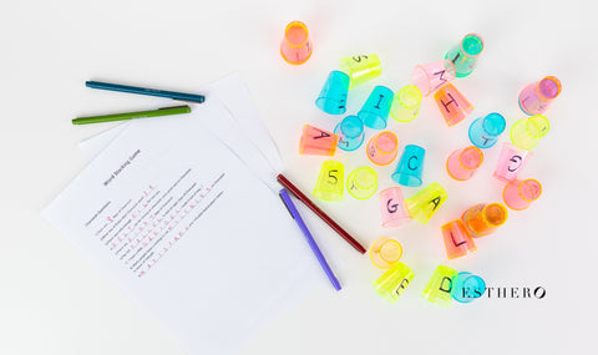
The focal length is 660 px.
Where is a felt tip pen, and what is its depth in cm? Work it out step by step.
Position in the image: (146, 91)
Edges: (85, 82), (204, 99)
Span in pixels = sqrt((204 - 85)^2 + (99 - 82)^2) = 120 px
Physical span: about 12.9 cm
Distance = focal length * physical span / span in pixels = 660 * 12.9 / 120 = 71.0 cm
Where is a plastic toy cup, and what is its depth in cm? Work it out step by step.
Position in the image: (295, 44)
Edges: (295, 21), (295, 64)
Span in pixels = 64 - 21 = 43 px
Physical span: about 4.5 cm
Distance = focal length * physical span / span in pixels = 660 * 4.5 / 43 = 69.1 cm
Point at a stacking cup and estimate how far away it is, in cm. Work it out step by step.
Position in the image: (432, 75)
Edges: (414, 84), (454, 66)
Span in pixels = sqrt((454 - 414)^2 + (84 - 66)^2) = 44 px
Physical span: about 4.7 cm
Distance = focal length * physical span / span in pixels = 660 * 4.7 / 44 = 70.5 cm
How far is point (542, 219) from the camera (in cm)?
72.8
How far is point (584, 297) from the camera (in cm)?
72.9
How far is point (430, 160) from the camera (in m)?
0.723
